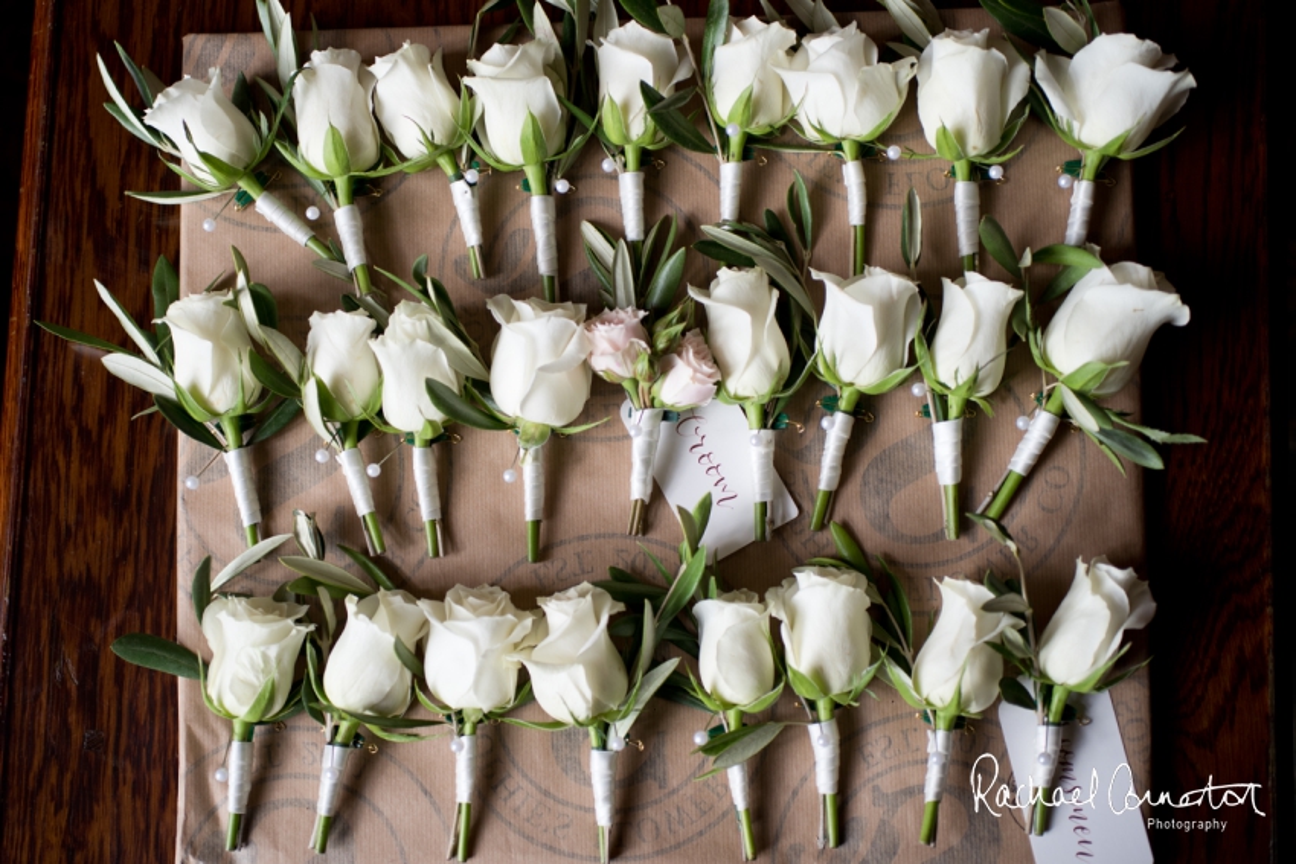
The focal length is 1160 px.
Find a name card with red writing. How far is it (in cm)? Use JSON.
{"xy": [717, 474], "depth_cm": 36.6}
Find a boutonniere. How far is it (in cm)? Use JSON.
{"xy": [760, 326], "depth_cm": 34.5}
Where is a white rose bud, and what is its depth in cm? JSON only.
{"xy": [1113, 89], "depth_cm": 34.9}
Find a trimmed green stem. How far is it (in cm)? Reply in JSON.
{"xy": [1048, 790], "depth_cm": 35.6}
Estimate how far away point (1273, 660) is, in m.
0.363
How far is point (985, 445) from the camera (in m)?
0.367
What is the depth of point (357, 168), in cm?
36.5
